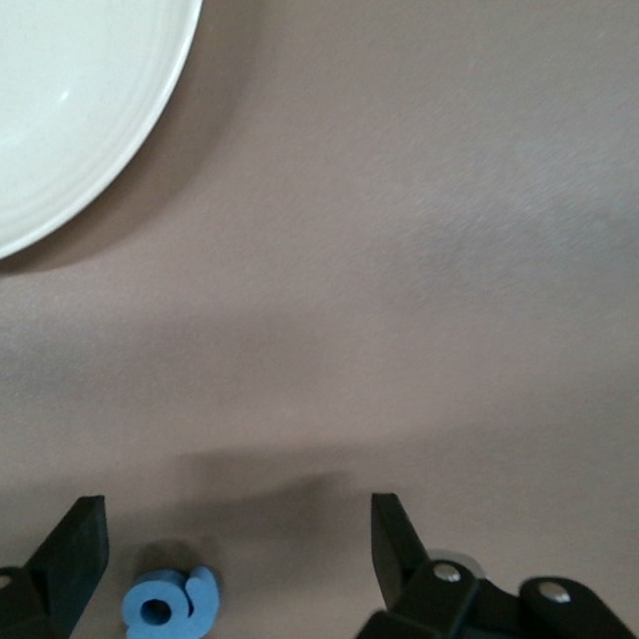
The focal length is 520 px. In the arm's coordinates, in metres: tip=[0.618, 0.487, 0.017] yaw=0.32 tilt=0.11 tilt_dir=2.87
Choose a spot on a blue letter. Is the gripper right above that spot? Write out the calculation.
Blue letter: at (172, 605)
Spot straight below the gripper: (245, 488)
Gap right in the picture ≈ -0.026 m
Gap up in the picture ≈ -0.039 m
Picture right, in the arm's axes = (cos(yaw), sin(yaw)) = (cos(0.32), sin(0.32)) = (0.949, 0.315)
Picture up, in the arm's axes = (-sin(yaw), cos(yaw)) = (-0.315, 0.949)
Move = gap right * picture right + gap up * picture up = -0.026 * (0.949, 0.315) + (-0.039) * (-0.315, 0.949) = (-0.012, -0.045) m
New position = tip + move = (0.618, 0.487) + (-0.012, -0.045) = (0.606, 0.442) m
Distance to move = sqrt((-0.012)^2 + (-0.045)^2) = 0.047 m
Lined up (within 0.02 m)? 0.047 >= 0.02, so no
